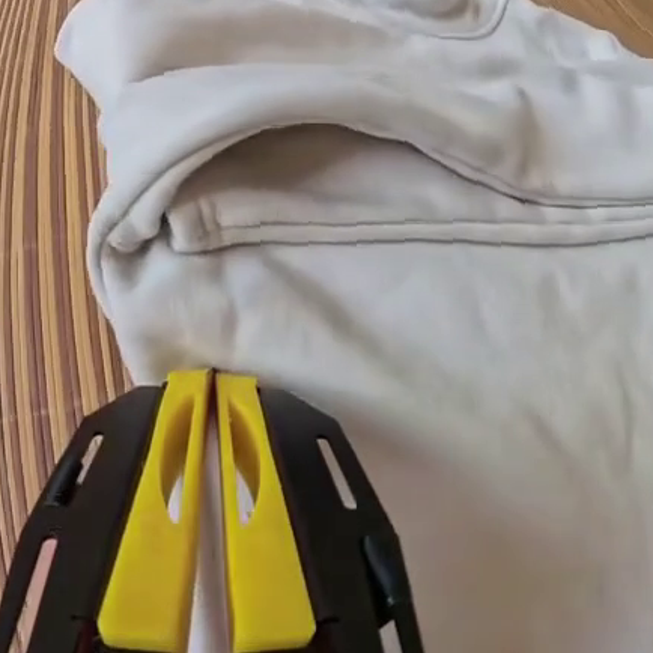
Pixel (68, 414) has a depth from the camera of 7.1 inches.
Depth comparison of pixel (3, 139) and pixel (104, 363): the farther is pixel (3, 139).
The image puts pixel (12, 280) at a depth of 8.0 inches.
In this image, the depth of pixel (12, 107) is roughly 9.8 inches.
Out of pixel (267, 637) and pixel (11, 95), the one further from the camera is pixel (11, 95).
